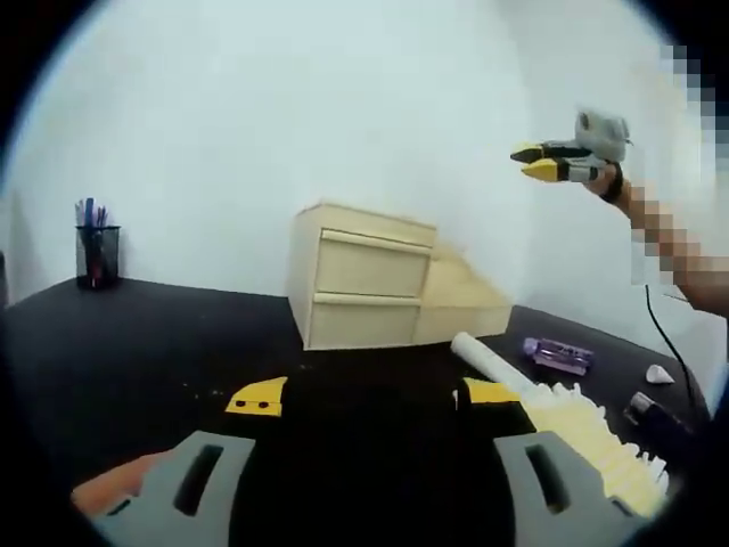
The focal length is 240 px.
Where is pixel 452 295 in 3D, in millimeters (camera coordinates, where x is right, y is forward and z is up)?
(109, 300, -29)

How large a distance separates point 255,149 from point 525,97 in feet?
3.277

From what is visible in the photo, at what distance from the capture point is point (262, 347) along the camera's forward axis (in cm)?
21.5

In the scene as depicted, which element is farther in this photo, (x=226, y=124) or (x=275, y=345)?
(x=226, y=124)

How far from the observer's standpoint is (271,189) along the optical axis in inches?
14.88

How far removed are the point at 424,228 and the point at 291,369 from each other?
19.8cm

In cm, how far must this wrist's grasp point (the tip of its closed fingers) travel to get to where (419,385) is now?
9.9

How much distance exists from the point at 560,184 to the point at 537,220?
0.161m

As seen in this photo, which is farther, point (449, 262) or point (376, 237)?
point (449, 262)

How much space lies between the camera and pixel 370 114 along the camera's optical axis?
0.418m

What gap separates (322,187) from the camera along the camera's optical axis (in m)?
0.415

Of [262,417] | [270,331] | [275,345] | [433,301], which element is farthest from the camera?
[433,301]

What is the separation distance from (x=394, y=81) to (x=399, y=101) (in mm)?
60

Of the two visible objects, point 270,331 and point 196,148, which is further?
point 196,148

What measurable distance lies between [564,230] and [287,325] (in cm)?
80.0

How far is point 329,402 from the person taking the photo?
0.505 ft

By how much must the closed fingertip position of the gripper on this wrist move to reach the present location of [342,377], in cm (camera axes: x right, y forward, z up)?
(-2.1, 6.8, -3.9)

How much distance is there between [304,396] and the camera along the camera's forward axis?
156 mm

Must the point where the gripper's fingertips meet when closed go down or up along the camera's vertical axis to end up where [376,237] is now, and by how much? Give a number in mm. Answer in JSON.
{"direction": "up", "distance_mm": 86}

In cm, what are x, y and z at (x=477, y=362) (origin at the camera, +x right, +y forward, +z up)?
(11.6, 22.7, -9.6)

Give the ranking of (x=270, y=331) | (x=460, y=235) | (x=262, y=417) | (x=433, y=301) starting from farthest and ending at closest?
(x=460, y=235) → (x=433, y=301) → (x=270, y=331) → (x=262, y=417)

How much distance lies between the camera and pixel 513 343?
12.86 inches

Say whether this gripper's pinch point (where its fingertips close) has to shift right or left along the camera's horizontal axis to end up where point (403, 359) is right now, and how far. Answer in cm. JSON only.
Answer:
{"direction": "right", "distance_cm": 4.0}

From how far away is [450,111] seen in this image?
493 mm

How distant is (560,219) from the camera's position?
1.897 feet

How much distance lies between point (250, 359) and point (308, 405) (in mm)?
76

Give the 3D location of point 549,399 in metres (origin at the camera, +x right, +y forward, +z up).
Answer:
(0.143, 0.131, -0.100)
